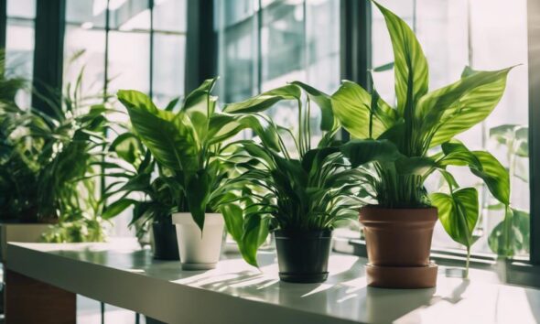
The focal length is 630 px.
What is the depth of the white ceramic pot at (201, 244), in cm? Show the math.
Endpoints: (189, 212), (189, 269)
Real size ~ 14.2 cm
Size in the image = 269 - 212 = 57 px
Depth = focal length * real size / size in the image = 630 * 14.2 / 57 = 156.9 cm
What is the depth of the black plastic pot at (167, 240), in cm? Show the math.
Endpoints: (165, 219), (168, 260)
Real size ~ 11.9 cm
Size in the image = sqrt((168 - 165)**2 + (260 - 219)**2) = 41 px
Depth = focal length * real size / size in the image = 630 * 11.9 / 41 = 182.9 cm
